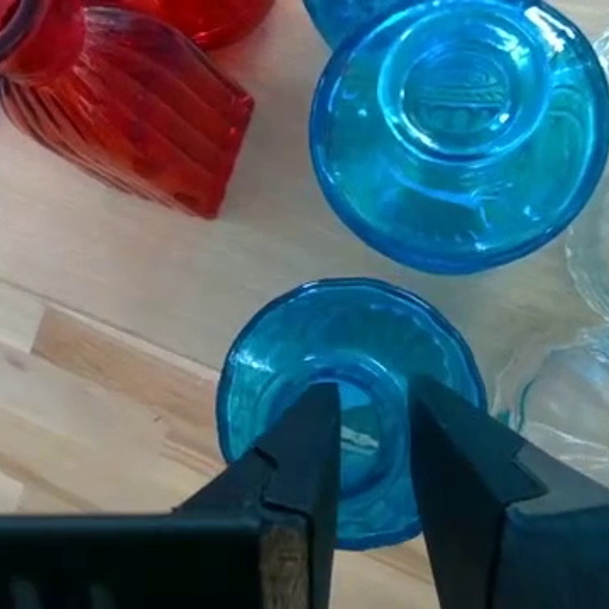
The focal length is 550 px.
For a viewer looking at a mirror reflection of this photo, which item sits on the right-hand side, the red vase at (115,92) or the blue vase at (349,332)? The red vase.
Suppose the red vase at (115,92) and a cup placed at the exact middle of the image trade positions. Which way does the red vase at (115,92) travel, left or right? Right.
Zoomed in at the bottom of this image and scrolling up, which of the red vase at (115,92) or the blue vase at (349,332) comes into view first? The blue vase.
